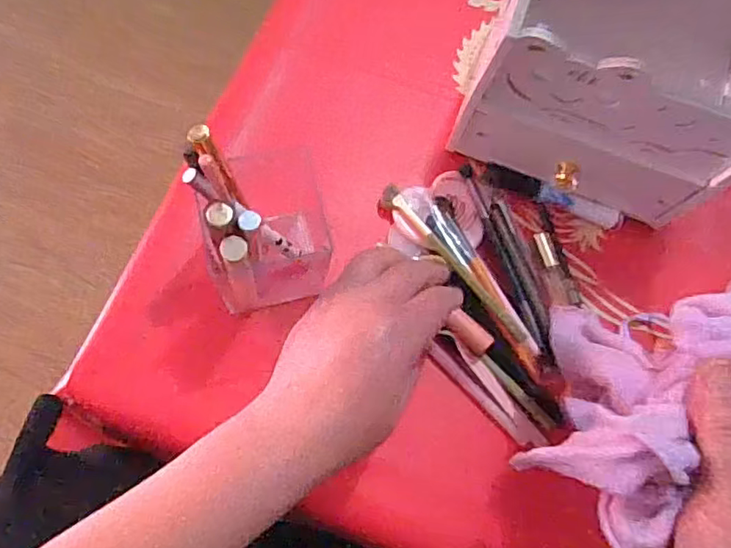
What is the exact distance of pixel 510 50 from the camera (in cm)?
35.9

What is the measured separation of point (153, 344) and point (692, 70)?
1.473 feet

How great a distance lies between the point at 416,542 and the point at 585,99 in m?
0.323

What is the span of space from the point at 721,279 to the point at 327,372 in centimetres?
33.9

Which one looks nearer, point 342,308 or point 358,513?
point 342,308

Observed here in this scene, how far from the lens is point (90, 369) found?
0.403 m

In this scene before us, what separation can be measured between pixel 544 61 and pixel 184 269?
0.928 ft

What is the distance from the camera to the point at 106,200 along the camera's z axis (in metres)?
0.856

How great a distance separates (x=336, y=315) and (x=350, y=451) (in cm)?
7.1

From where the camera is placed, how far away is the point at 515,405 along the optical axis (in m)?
0.420

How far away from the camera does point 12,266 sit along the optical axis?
804mm

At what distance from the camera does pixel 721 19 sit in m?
0.434

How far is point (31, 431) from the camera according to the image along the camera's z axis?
367mm

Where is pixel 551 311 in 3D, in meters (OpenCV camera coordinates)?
(0.131, 0.026, 0.431)

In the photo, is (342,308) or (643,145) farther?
(643,145)

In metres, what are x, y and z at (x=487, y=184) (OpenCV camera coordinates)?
(0.095, -0.071, 0.466)

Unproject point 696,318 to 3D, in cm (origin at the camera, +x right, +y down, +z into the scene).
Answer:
(16.7, 2.2, 31.4)

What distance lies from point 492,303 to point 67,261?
656 mm

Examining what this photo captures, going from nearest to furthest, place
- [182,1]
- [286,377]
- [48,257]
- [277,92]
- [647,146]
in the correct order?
1. [286,377]
2. [647,146]
3. [277,92]
4. [48,257]
5. [182,1]

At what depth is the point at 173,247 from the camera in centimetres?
42.5

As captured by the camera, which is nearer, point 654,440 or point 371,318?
point 654,440

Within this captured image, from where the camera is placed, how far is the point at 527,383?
41.8cm

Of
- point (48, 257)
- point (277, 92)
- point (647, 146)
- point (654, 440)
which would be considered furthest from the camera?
point (48, 257)
